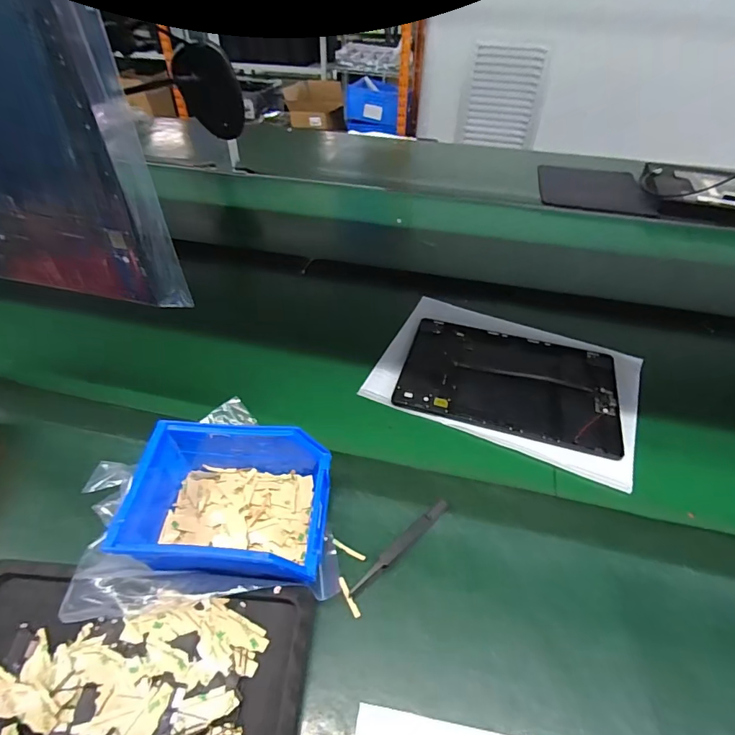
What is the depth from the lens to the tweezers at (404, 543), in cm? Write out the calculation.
Opposite edges: (351, 594), (446, 502)
Real size parallel to the image plane ≈ 11.0 cm
Size in pixels = √((446 − 351)² + (594 − 502)²) = 132 px
Focal length ≈ 440 px
Depth = focal length × real size / size in pixels = 440 × 11.0 / 132 = 36.7 cm
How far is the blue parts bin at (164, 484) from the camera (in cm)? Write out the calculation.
Opposite edges: (109, 526), (327, 526)
Real size parallel to the image plane ≈ 17.9 cm
Size in pixels = 327 − 109 = 218 px
Depth = focal length × real size / size in pixels = 440 × 17.9 / 218 = 36.1 cm
